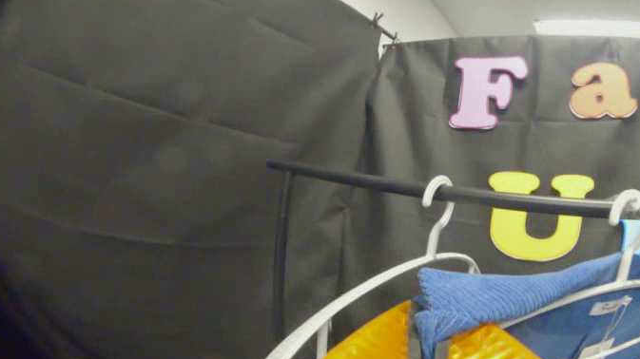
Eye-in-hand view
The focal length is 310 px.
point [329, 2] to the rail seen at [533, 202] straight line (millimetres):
1217
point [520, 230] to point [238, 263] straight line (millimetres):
853
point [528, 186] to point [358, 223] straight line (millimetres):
600
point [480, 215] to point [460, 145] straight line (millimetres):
293
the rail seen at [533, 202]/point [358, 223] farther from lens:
point [358, 223]
